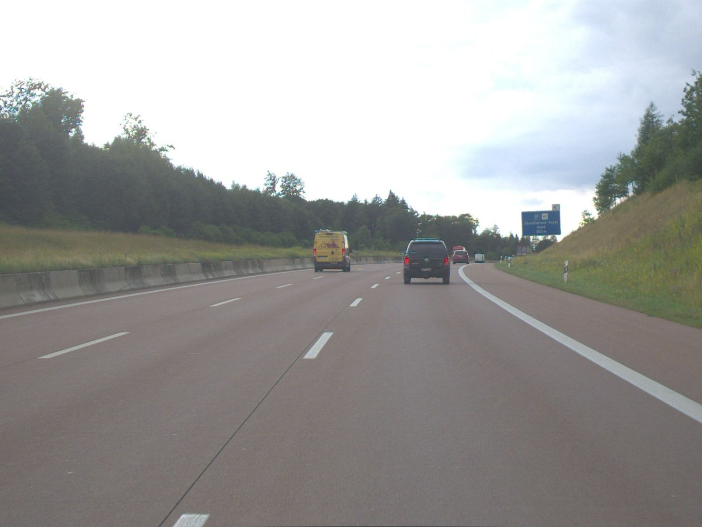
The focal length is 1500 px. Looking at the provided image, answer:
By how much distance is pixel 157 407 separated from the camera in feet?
46.4

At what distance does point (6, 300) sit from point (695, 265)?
78.1 feet

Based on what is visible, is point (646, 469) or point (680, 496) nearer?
point (680, 496)

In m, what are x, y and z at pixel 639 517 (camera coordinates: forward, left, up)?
(8.39, -1.61, -1.41)

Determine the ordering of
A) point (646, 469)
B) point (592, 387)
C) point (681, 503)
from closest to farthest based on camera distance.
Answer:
point (681, 503), point (646, 469), point (592, 387)

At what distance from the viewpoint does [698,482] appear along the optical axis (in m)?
9.68

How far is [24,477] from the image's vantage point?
32.1 feet

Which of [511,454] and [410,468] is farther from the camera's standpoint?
[511,454]

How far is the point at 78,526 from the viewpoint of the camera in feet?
26.6

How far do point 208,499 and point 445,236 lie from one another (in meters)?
51.7

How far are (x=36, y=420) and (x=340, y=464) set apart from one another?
3.68 m

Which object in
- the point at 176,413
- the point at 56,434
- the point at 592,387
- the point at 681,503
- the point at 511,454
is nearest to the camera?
the point at 681,503

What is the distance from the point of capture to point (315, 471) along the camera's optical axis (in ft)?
33.2

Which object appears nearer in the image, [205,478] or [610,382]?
[205,478]

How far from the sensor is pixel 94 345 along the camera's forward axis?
72.6 ft

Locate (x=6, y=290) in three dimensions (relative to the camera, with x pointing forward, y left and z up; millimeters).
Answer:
(35272, 8049, -613)

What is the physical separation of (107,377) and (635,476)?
27.7 feet

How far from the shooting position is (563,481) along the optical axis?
9753mm

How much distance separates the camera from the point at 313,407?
46.3 ft

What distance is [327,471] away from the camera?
10113 mm

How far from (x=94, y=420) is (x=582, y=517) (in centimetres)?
586

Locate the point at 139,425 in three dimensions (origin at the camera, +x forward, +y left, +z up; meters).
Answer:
(12.55, 1.76, -1.34)

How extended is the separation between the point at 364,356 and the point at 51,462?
10113mm
